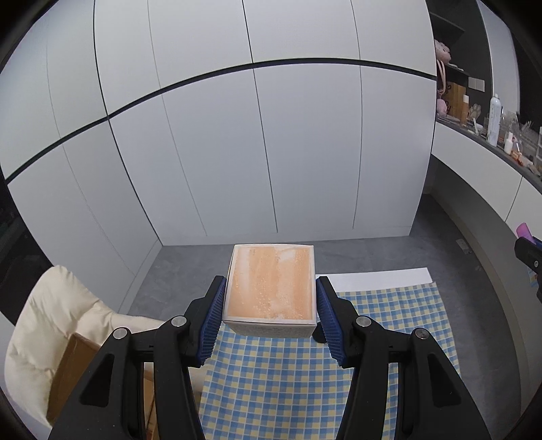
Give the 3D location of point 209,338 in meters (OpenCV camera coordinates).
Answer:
(-0.024, 0.044, 0.073)

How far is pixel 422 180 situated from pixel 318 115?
0.735 metres

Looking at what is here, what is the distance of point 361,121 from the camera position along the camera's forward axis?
84.5cm

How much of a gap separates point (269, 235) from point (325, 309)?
1273 mm

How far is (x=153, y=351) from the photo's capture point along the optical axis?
5.3 cm

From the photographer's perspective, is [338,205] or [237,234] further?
[237,234]

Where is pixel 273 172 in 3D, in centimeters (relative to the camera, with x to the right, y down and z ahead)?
(2.3, -29.5, 107.4)

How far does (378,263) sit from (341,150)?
0.697m

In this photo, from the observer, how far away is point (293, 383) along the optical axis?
0.357 metres

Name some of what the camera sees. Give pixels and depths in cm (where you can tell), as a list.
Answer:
- cream cushion (51, 325)
- small box (271, 288): 10.5 cm
- blue-and-yellow checked cloth (288, 382): 35.9 cm

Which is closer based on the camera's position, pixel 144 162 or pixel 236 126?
pixel 236 126

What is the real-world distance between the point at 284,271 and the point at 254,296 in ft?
0.069

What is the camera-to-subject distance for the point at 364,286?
0.524 meters

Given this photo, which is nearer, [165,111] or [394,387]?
[394,387]

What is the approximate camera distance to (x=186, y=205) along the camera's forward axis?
4.127 ft

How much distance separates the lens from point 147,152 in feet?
3.370

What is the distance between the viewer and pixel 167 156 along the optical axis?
1045 millimetres

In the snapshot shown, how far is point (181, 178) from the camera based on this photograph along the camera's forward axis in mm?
1130
